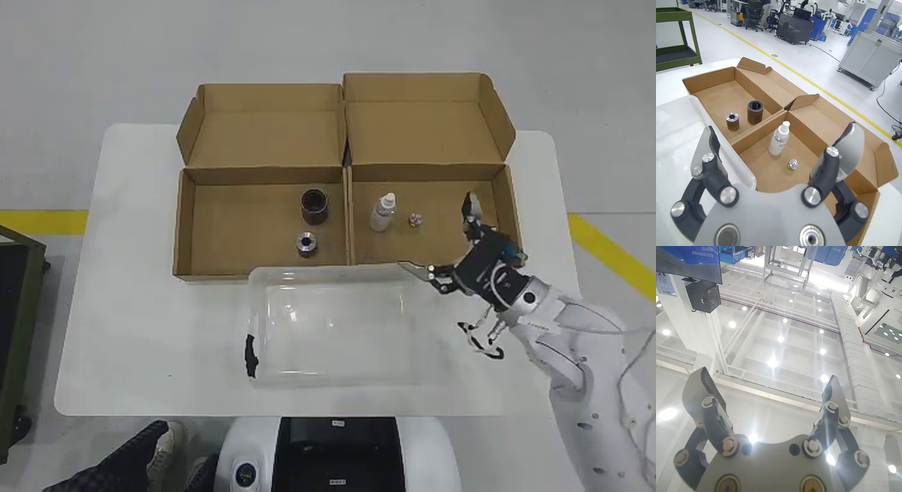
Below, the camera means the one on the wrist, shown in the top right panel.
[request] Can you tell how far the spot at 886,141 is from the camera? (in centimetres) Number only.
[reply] 139.7
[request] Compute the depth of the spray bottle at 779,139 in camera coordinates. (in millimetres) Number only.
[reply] 269
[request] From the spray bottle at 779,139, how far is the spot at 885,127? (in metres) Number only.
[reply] 2.003
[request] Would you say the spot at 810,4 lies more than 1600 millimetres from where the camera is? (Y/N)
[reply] Y.
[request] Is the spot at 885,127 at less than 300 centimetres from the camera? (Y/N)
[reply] Y.
